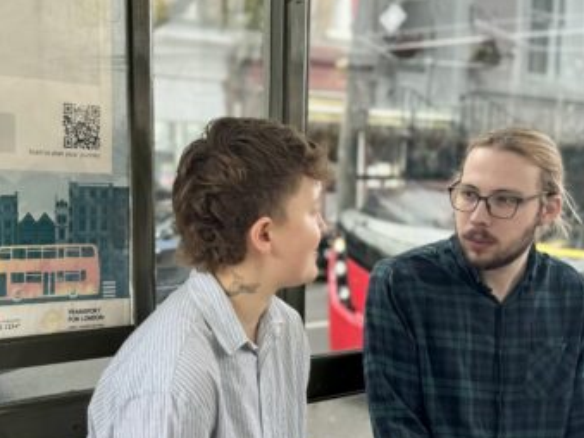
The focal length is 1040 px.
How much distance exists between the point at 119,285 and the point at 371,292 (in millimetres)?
633

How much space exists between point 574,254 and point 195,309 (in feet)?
13.8

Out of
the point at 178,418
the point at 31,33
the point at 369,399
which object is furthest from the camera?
the point at 369,399

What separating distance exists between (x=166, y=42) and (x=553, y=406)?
16356 mm

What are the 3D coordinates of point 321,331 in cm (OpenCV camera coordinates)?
(29, 113, 1039)

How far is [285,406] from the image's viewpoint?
1.98 m

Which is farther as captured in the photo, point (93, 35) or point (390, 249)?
point (390, 249)

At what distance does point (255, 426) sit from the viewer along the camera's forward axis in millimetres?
1830

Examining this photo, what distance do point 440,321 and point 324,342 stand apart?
24.4 ft

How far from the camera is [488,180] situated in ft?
8.15

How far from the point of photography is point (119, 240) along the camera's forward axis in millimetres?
2179

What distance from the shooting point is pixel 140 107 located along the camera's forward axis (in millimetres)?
2174

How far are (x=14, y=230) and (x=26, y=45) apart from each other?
13.8 inches

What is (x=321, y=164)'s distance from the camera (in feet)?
6.52

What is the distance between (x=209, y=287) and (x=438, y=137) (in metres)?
4.94

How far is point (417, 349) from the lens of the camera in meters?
2.43

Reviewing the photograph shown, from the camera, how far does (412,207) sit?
21.9 ft

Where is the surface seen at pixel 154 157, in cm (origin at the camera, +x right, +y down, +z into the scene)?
(-30, -13, 225)

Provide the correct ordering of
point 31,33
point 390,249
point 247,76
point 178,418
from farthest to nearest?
point 247,76, point 390,249, point 31,33, point 178,418

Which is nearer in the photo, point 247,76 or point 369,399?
point 369,399

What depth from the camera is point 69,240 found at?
2.08m

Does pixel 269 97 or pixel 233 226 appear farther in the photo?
pixel 269 97

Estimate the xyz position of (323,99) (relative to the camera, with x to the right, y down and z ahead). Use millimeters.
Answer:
(226, -901, 8097)
